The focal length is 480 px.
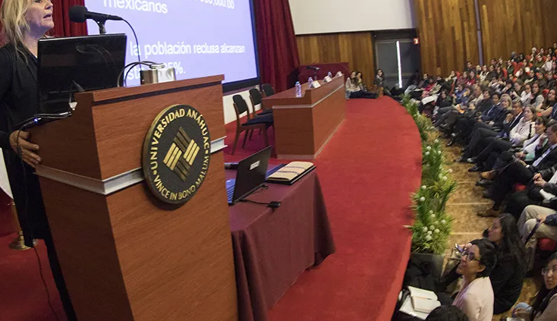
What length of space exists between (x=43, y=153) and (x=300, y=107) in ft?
12.9

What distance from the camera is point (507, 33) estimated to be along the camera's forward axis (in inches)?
475

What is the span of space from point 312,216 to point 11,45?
152cm

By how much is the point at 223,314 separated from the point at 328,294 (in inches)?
30.4

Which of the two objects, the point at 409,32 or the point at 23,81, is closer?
the point at 23,81

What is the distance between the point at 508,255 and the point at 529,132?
3433 millimetres

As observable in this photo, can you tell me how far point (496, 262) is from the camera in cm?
257

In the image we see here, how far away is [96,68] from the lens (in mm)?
1667

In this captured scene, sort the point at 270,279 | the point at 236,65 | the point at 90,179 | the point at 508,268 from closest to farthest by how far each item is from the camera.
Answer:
the point at 90,179
the point at 270,279
the point at 508,268
the point at 236,65

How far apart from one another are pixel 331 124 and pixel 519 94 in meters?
3.68

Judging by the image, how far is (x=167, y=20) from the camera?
5929 mm

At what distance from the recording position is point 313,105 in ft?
17.4

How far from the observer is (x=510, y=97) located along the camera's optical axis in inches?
275

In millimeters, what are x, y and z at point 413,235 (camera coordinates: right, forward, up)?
(881, 3077, -491)

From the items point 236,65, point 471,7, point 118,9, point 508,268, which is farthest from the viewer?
point 471,7

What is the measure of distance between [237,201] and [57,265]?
729 mm

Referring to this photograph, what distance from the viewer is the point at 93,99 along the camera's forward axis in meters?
1.21

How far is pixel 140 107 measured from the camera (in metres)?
1.34

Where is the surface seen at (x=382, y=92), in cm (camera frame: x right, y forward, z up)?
(260, 1182, 171)

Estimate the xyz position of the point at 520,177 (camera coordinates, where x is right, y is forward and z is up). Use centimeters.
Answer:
(223, 428, -15)

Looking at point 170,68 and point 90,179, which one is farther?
point 170,68

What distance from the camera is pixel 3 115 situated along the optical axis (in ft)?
5.81

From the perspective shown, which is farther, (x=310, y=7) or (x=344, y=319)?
(x=310, y=7)
